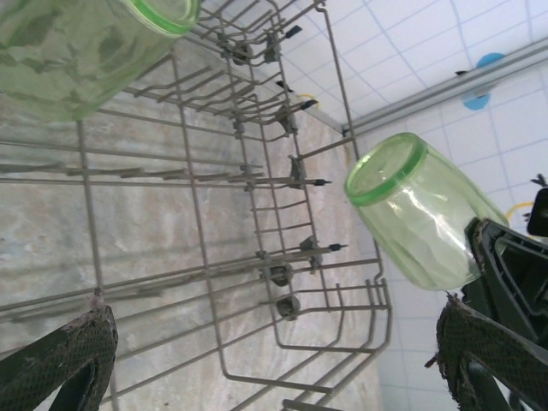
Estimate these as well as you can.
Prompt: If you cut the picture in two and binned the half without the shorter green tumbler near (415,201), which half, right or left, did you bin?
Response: left

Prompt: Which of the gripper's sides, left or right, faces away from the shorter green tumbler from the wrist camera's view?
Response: left

